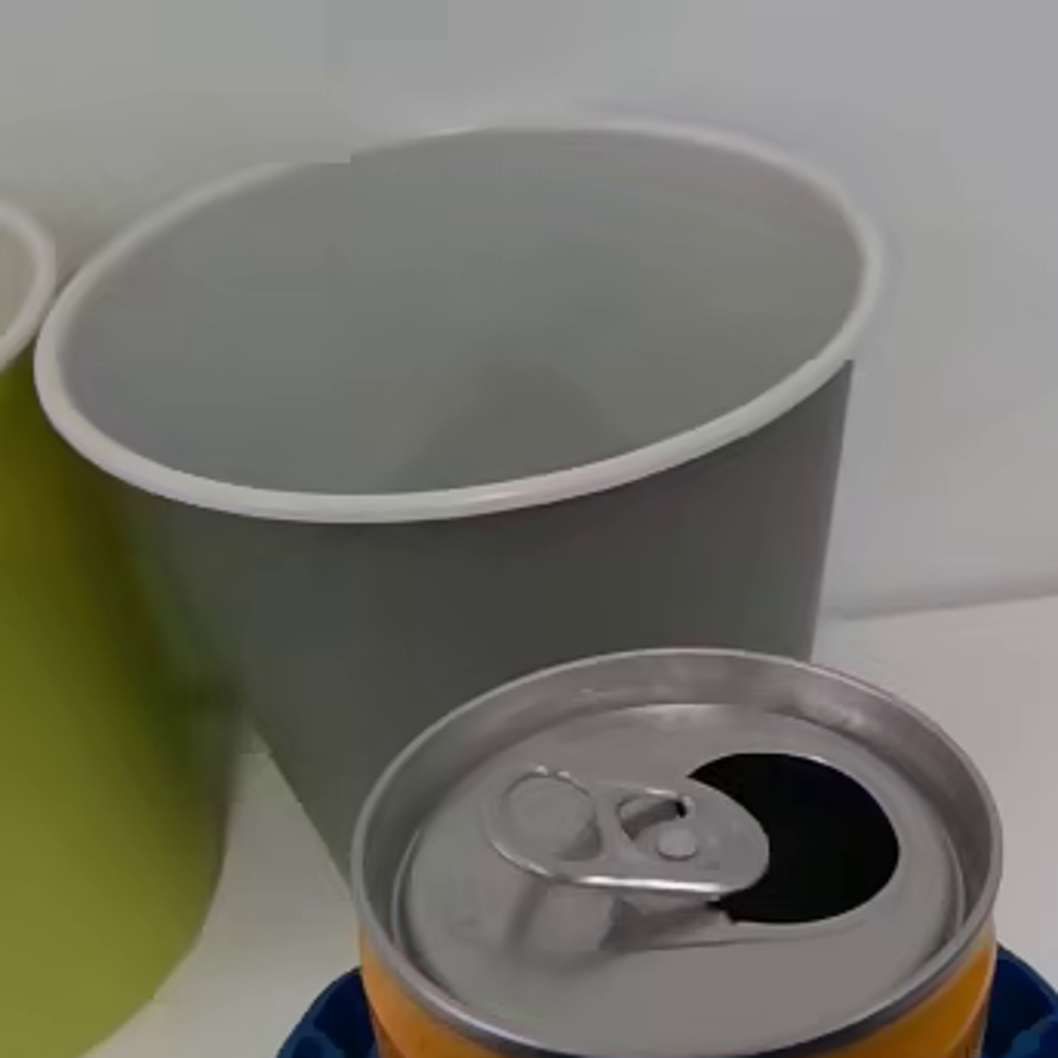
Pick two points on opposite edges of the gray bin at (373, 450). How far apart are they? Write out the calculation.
Actual span ≈ 18.1 cm
Edges: (168, 573), (874, 253)
Span in the image = √((874 − 168)² + (573 − 253)²) = 775 px
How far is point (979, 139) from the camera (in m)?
0.410
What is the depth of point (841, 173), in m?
0.411
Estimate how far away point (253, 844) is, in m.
0.456
